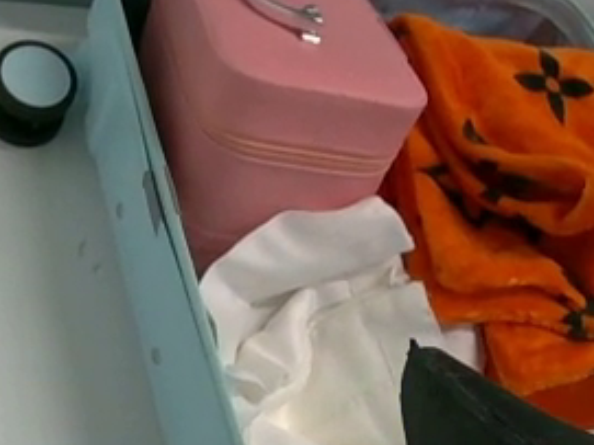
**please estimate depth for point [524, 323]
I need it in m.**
0.510 metres

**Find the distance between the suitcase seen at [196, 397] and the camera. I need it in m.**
0.416 metres

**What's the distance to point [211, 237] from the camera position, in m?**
0.472 metres

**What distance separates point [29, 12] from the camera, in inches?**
25.0 inches

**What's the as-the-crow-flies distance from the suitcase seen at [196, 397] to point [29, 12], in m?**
0.361 metres

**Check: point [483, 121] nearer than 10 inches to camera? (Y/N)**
N

